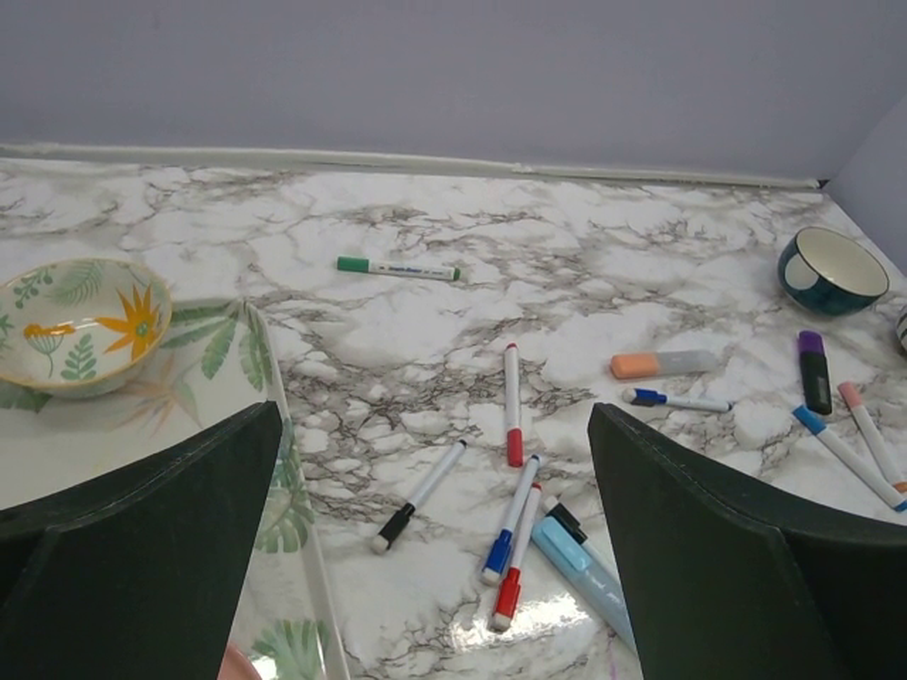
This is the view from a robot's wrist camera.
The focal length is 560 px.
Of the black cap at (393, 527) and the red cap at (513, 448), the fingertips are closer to the black cap.
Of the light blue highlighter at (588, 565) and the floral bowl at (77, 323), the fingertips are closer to the light blue highlighter.
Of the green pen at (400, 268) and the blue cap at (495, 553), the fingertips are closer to the blue cap.
